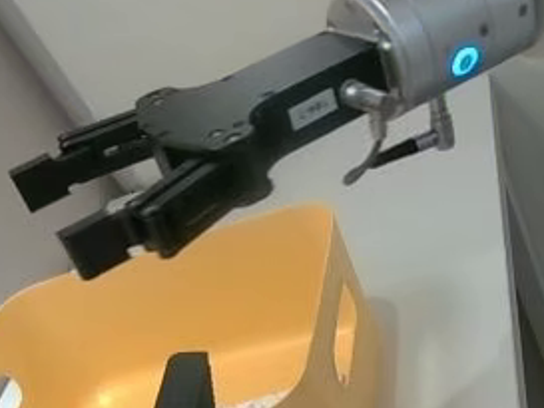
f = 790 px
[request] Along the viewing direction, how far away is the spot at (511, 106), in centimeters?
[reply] It's about 94.8 centimeters away.
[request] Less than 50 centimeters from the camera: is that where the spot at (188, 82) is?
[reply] Nope
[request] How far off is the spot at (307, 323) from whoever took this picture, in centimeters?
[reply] The depth is 63.5 centimeters.
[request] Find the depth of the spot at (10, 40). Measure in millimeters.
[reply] Maybe 1008 millimeters.
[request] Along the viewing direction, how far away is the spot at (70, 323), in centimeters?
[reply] Looks like 63.7 centimeters.
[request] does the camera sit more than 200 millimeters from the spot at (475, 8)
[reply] Yep
